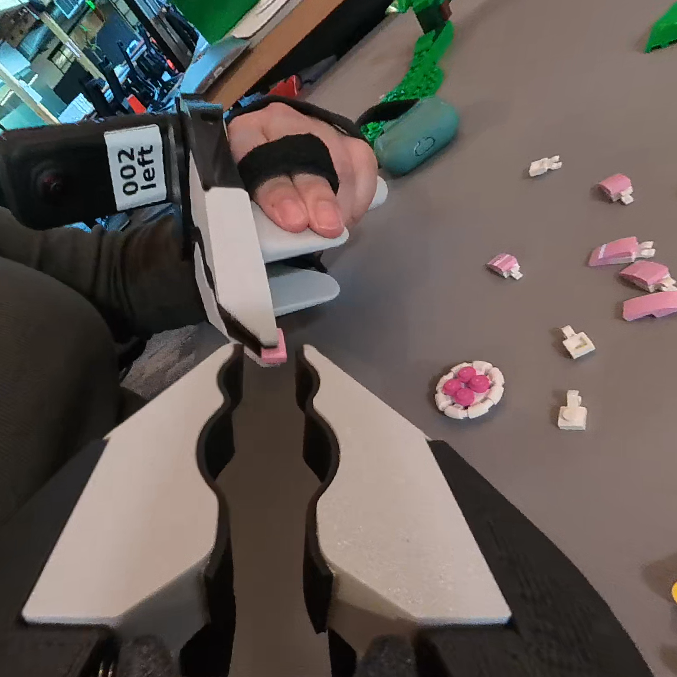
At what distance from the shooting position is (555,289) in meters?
0.231

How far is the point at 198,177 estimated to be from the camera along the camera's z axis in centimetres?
18.0

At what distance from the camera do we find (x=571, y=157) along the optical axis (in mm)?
282

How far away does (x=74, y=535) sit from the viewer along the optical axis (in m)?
0.067

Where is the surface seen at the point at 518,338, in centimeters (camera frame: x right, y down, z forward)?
(7.6, 0.1, 22.3)

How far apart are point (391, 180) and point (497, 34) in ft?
0.512

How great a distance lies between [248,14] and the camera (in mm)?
829

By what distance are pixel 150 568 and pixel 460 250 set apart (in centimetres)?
25.2

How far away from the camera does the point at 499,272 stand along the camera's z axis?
0.832ft

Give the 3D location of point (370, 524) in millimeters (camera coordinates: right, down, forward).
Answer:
(5, 30, 76)

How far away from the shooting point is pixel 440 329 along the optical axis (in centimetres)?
25.3

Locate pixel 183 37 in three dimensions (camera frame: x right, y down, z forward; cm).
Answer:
(-52.4, -97.9, 162.0)

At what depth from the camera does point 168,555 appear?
0.216ft

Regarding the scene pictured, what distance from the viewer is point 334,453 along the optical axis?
0.092 m
